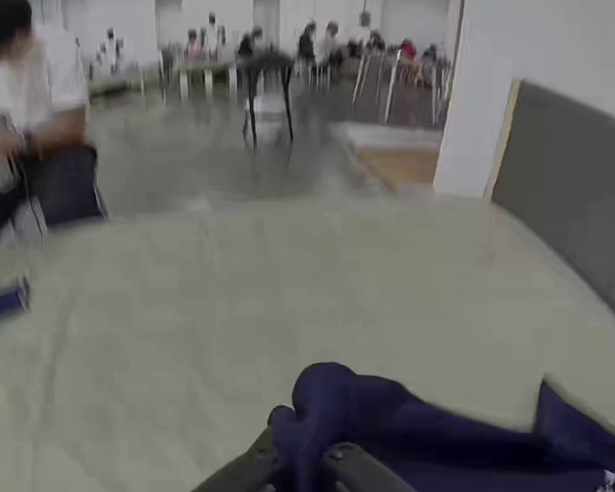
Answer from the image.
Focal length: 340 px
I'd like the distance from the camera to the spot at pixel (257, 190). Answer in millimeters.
about 2144mm
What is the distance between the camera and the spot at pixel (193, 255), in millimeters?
about 641mm
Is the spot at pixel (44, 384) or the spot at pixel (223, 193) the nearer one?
the spot at pixel (44, 384)
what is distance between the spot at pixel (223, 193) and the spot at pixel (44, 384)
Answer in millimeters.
about 1811mm
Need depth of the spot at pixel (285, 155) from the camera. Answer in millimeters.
about 2698mm
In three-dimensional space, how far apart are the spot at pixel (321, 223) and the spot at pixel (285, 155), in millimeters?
about 2061mm
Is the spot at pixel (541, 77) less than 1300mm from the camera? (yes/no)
yes
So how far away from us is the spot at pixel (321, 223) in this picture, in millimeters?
about 763mm
